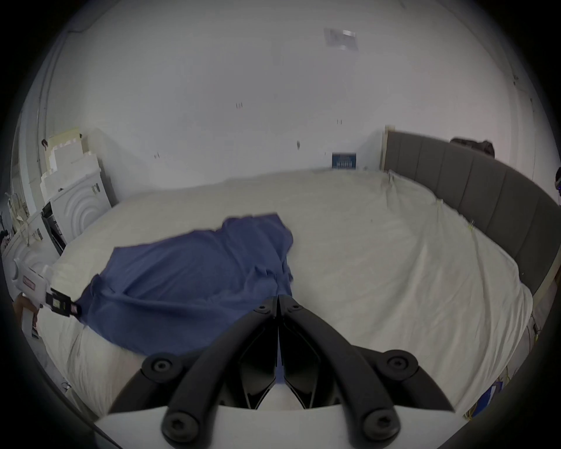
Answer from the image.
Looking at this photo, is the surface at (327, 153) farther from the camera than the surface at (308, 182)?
Yes
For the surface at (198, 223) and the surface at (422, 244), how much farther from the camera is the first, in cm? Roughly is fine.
Roughly 18 cm
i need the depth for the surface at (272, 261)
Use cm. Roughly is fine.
Roughly 33 cm
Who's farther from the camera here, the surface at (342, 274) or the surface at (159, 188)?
The surface at (159, 188)
